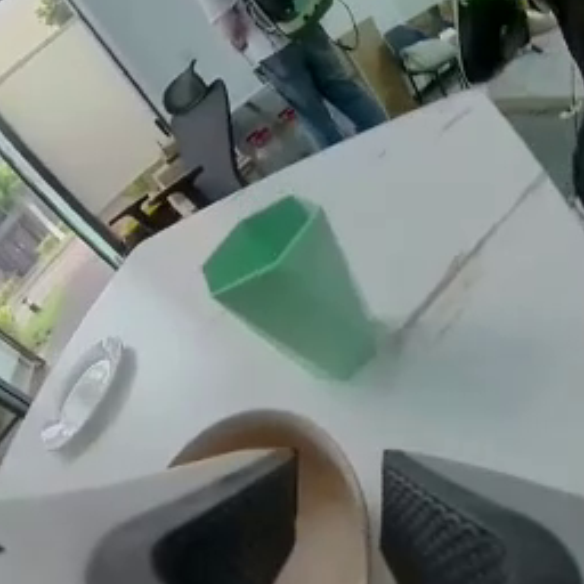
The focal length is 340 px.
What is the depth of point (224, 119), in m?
1.314
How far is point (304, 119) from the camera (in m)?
1.777
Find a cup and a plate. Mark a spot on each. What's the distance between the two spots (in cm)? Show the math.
Cup: pixel (293, 290), depth ≈ 14.6 cm
Plate: pixel (80, 391), depth ≈ 35.5 cm
Gap across the image ≈ 33.0 cm
Depth gap = 35.5 - 14.6 = 20.9 cm
Straight-line distance = sqrt(gap across the image^2 + depth gap^2) = sqrt(33.0^2 + 20.9^2) = 39.1 cm
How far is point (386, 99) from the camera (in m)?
2.921
